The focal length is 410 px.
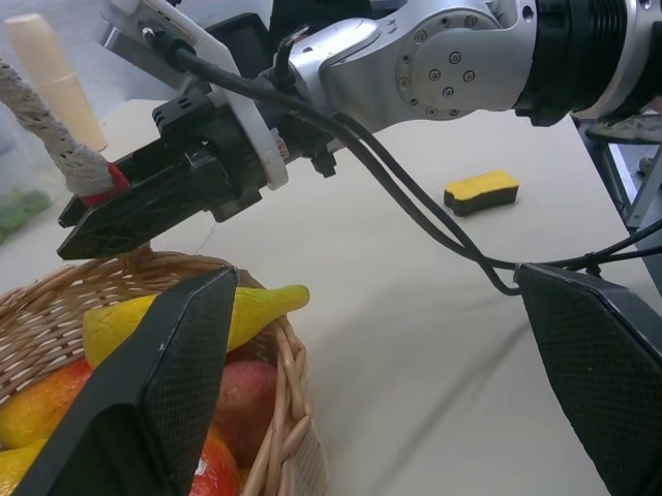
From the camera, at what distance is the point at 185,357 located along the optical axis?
69 millimetres

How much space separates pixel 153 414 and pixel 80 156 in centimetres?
14.5

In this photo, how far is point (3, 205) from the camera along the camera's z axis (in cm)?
47.4

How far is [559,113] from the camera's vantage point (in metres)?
0.217

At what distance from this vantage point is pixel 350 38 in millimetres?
199

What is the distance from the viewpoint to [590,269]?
0.950ft

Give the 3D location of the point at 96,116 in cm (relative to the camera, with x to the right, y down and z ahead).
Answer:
(-44.3, -25.4, 76.4)

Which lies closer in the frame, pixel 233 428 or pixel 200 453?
pixel 200 453

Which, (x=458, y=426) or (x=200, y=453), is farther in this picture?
(x=458, y=426)

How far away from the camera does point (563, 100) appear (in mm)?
210

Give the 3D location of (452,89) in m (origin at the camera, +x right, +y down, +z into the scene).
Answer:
(0.062, -0.082, 0.206)

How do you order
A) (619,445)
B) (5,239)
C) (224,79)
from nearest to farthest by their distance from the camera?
(619,445), (224,79), (5,239)

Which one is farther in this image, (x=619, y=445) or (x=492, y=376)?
(x=492, y=376)

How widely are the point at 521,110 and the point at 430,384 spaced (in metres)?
0.176

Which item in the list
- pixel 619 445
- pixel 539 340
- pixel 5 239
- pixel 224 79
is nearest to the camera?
pixel 619 445

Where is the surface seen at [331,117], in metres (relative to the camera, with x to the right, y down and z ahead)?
(0.000, -0.064, 0.195)

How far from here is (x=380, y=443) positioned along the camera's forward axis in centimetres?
24.0

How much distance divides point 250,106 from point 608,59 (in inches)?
6.81

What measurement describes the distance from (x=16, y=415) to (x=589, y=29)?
0.357 m

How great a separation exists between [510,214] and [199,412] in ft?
1.215

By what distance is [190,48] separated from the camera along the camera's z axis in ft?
0.530

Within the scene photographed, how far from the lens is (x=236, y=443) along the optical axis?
0.630ft

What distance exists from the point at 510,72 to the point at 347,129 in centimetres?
8.9
